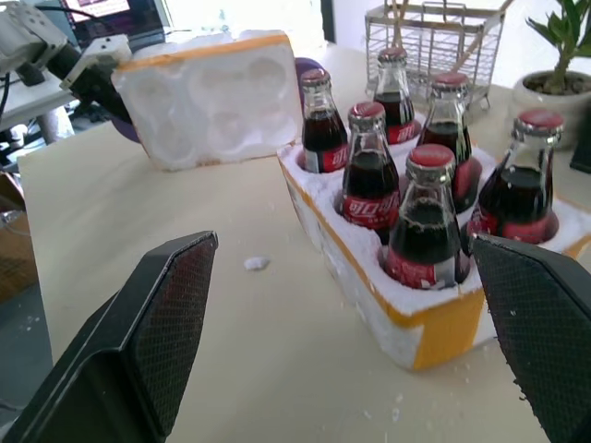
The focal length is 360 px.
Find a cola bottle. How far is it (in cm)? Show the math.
Position in the image: (370, 179)
Endpoints: (369, 228), (374, 102)
Size in pixels = √((374 − 369)² + (228 − 102)²) = 126 px
Real size ≈ 10.3 cm
Depth = focal length × real size / size in pixels = 360 × 10.3 / 126 = 29.4 cm
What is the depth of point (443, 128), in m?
0.307
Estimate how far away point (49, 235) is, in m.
0.532
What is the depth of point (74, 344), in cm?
5.8
